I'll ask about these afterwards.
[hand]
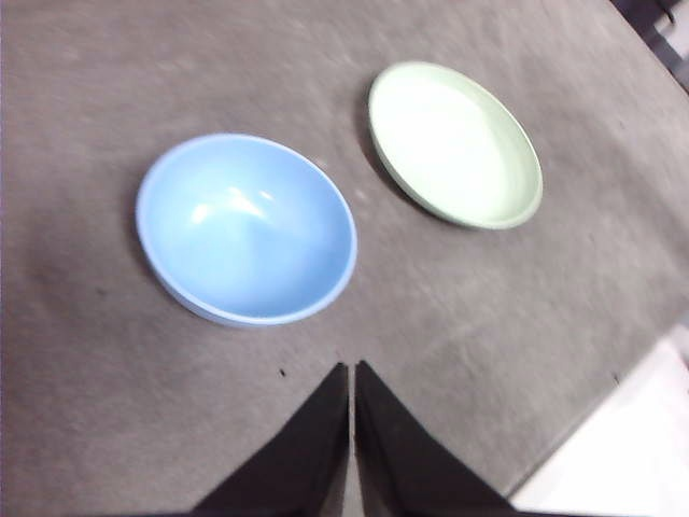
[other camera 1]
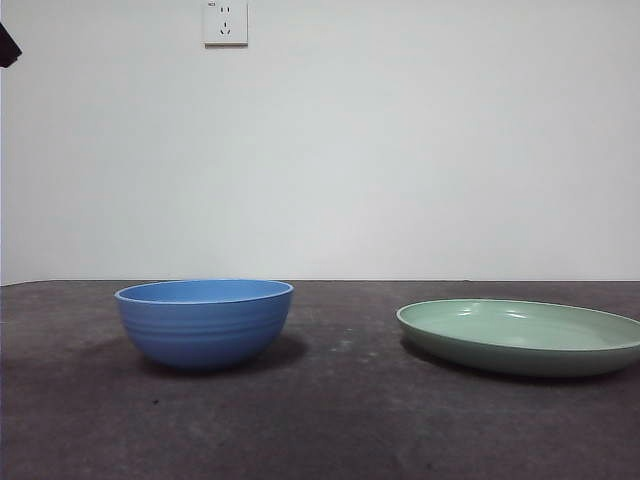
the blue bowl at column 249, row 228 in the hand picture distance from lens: 353 mm
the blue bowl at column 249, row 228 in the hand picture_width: 139 mm
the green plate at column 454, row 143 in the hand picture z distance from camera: 517 mm
